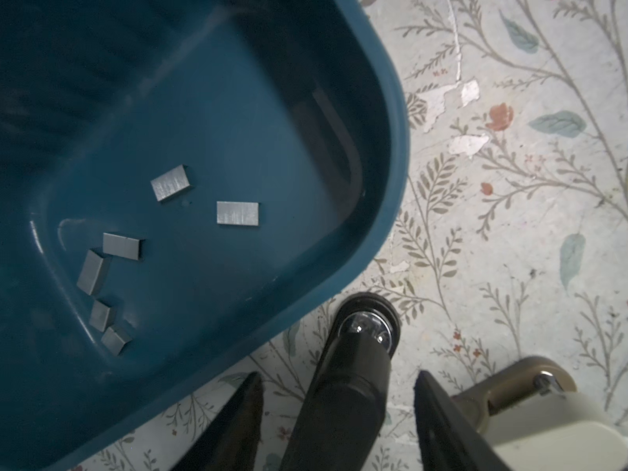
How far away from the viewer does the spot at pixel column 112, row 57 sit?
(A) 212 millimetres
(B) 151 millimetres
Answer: (B)
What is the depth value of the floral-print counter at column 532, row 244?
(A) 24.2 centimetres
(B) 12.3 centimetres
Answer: (B)
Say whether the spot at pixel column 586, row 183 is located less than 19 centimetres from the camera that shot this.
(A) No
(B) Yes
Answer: (B)
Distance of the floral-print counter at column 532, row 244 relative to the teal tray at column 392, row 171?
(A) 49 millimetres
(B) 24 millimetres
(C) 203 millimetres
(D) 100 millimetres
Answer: (D)
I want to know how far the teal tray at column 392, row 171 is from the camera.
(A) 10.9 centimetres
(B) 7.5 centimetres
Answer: (B)
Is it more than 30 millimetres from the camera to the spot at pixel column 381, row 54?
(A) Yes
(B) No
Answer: (A)
